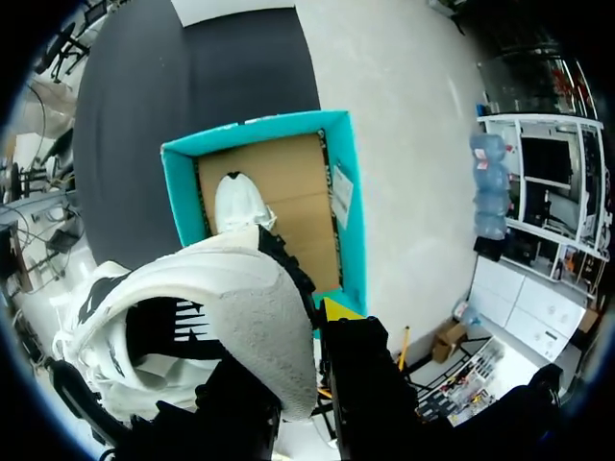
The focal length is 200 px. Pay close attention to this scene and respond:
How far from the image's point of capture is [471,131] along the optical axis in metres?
1.493

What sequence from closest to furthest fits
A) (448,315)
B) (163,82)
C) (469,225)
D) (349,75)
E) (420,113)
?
(163,82) → (349,75) → (420,113) → (469,225) → (448,315)

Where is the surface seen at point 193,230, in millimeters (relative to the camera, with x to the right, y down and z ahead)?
(-198, 6, 309)

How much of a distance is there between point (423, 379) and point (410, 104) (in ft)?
10.583

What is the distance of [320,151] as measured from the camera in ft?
1.385

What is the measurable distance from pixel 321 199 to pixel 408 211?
1.267 meters

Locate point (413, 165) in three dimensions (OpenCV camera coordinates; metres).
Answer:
(0.811, -0.473, 1.385)

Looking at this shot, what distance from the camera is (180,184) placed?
0.274m

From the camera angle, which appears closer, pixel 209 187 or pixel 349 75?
pixel 209 187

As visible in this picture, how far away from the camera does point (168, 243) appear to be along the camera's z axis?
15.31 inches

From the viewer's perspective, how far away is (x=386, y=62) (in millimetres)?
1142

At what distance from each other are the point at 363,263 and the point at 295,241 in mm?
173

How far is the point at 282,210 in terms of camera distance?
0.436m

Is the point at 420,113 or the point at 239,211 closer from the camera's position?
the point at 239,211

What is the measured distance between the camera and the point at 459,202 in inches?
63.59

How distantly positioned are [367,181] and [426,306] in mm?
1562

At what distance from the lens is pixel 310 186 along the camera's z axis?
0.437m

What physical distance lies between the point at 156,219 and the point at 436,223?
6.317 feet

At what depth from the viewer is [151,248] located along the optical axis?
1.240 feet

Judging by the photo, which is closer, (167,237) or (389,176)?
(167,237)

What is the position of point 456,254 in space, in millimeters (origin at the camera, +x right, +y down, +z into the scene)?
(1604, 309, 1773)

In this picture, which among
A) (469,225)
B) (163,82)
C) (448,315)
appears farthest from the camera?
(448,315)

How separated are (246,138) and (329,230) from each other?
0.884ft
